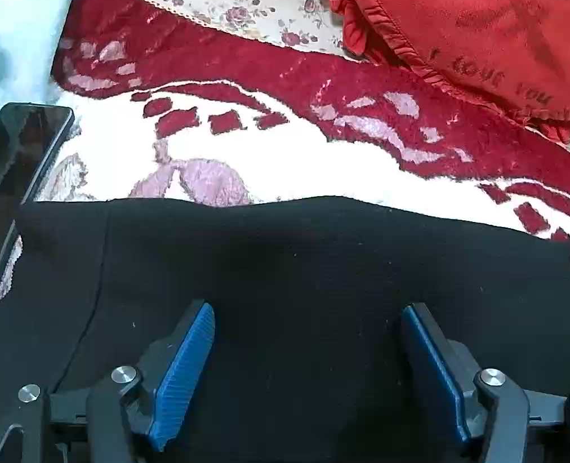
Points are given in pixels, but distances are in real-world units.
- point-to-point distance point x=303, y=404–point x=256, y=156: 129 mm
- nearer of point x=303, y=404 and point x=528, y=197: point x=303, y=404
- point x=492, y=103 z distance from camera: 289 mm
- point x=384, y=238/point x=307, y=17 closer to camera: point x=384, y=238
